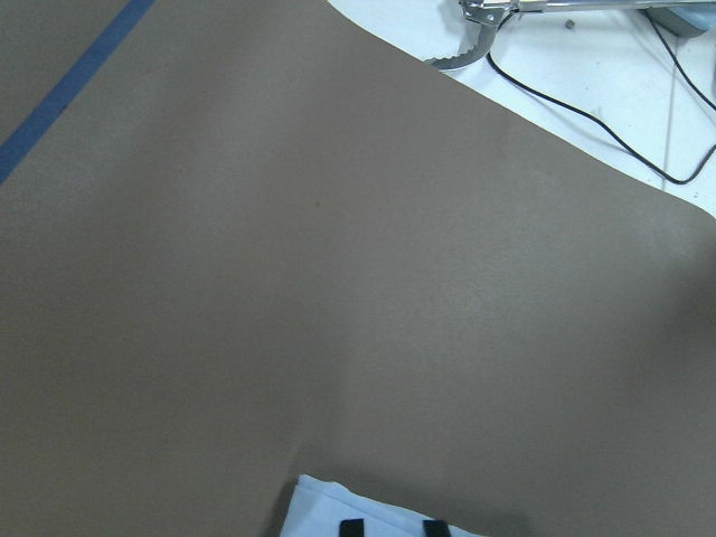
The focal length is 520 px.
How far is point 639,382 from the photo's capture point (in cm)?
26.9

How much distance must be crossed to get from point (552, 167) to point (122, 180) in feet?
0.76

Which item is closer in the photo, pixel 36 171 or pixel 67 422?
pixel 67 422

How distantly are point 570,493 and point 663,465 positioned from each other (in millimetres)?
59

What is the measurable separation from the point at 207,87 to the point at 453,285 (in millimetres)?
153

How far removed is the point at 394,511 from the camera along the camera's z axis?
8.02 inches

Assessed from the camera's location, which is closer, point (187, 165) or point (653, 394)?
point (187, 165)

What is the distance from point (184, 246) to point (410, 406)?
0.12m

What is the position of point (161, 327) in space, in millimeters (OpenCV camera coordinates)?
(-78, 22, 206)

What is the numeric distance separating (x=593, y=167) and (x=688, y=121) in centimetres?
31.1

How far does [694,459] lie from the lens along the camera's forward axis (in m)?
0.26

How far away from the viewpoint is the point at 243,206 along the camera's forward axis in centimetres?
23.5

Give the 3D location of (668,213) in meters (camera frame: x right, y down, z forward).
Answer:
(0.191, -0.036, 0.320)

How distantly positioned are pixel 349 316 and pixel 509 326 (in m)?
0.08

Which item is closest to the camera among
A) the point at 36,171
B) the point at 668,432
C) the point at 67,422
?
the point at 67,422

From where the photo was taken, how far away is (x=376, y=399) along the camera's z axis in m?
0.22

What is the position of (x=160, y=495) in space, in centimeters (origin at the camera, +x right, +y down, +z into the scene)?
(-7.1, 8.0, 18.6)

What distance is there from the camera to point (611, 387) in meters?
0.26

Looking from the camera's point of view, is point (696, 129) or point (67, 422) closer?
point (67, 422)

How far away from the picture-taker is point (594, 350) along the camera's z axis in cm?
26.7

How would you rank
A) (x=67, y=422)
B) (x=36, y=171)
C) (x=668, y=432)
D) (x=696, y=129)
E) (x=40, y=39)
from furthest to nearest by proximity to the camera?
1. (x=696, y=129)
2. (x=668, y=432)
3. (x=40, y=39)
4. (x=36, y=171)
5. (x=67, y=422)

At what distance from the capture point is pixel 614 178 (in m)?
0.32

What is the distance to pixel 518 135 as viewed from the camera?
305 millimetres
